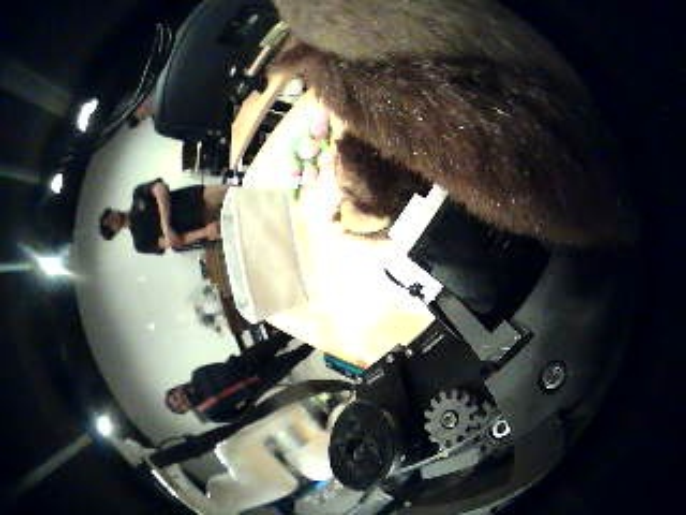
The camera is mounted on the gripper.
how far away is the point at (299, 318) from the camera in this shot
20.4 in
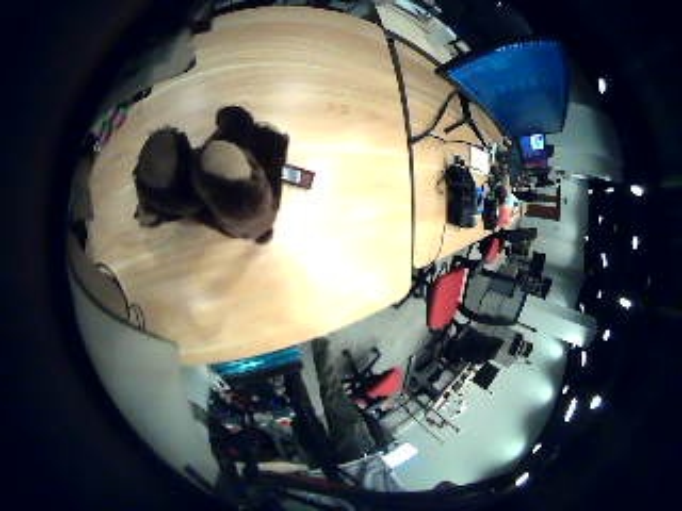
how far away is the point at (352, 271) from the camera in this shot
11.3 in
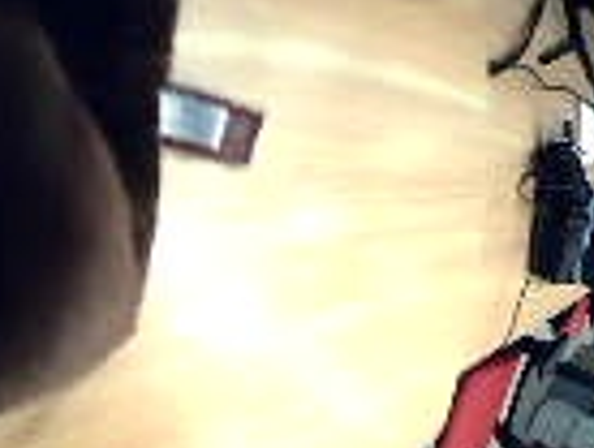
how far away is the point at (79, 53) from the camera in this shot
4.1 in
